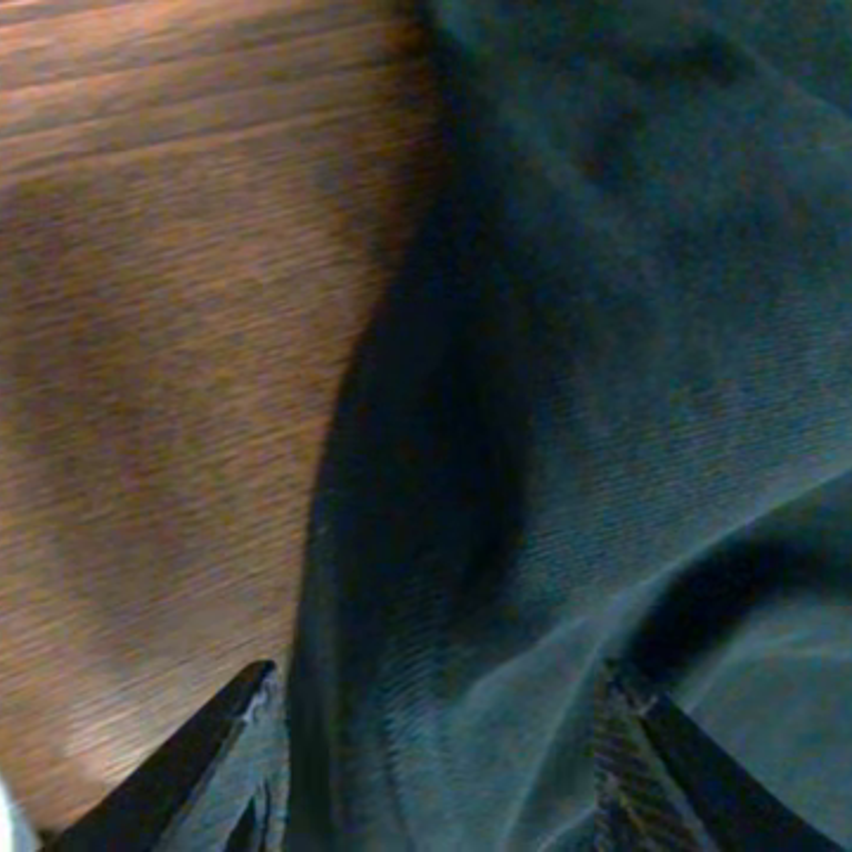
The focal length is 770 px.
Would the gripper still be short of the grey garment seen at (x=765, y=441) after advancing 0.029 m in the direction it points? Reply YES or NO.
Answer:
YES
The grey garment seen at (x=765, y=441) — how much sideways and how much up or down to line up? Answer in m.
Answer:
right 0.063 m, up 0.004 m
